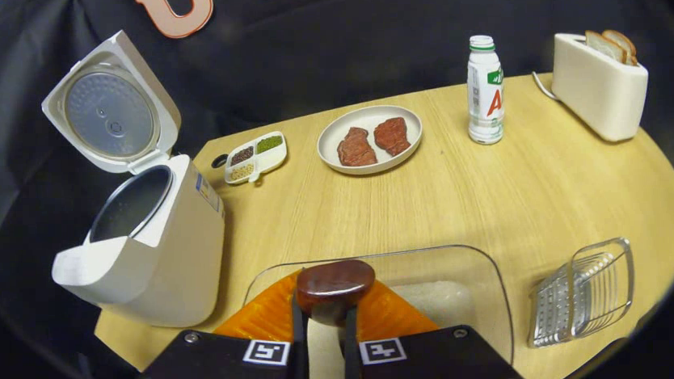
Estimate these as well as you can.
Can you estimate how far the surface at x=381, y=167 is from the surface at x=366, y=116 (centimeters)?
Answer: 20.3
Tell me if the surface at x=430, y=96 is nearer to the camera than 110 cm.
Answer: yes
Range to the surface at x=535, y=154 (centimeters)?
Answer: 33.2
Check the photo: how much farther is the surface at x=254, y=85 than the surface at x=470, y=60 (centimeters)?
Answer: 39.5
